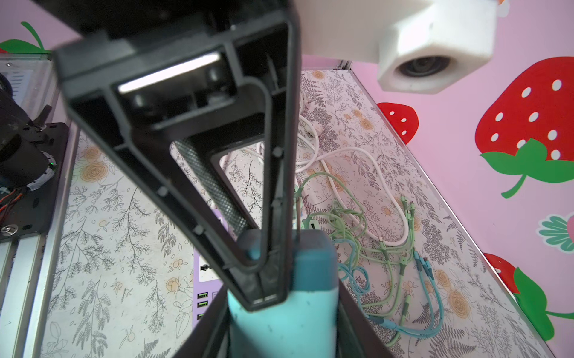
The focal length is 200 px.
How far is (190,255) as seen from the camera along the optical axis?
315 mm

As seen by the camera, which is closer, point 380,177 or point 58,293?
point 58,293

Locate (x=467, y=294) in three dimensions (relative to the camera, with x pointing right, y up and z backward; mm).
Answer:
(342, -205, -373)

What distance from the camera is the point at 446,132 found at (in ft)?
1.566

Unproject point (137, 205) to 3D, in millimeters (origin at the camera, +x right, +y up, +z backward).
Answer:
(-244, -46, -337)

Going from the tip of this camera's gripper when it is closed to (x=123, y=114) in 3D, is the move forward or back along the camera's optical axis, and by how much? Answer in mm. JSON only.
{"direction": "back", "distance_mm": 48}

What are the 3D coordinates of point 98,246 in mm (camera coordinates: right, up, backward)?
(-275, -98, -297)

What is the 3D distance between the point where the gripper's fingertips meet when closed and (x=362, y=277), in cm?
31.0

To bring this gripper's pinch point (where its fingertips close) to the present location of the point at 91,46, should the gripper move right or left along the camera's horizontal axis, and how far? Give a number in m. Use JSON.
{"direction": "left", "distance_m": 0.044}

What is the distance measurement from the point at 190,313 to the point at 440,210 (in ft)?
1.743

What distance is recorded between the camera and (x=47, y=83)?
419 mm

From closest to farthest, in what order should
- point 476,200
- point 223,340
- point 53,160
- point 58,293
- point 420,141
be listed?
point 223,340 < point 58,293 < point 53,160 < point 476,200 < point 420,141

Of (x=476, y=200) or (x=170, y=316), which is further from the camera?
(x=476, y=200)

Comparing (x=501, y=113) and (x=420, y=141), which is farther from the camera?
(x=420, y=141)

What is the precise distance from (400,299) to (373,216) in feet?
0.461

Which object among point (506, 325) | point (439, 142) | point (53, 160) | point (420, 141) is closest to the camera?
point (53, 160)

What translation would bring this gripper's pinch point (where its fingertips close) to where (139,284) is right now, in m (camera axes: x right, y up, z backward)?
(-0.205, -0.093, -0.190)

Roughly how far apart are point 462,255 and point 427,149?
0.243 m

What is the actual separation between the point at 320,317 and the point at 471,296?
479 mm

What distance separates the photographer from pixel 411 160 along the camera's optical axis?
525mm

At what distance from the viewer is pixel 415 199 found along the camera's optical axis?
461mm

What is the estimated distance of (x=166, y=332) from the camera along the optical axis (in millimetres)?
265

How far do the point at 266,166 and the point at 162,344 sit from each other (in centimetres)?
32.6

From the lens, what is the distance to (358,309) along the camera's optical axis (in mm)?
74

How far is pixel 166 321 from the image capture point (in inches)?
10.64

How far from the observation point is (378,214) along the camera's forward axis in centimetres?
42.2

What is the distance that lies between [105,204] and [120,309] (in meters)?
0.155
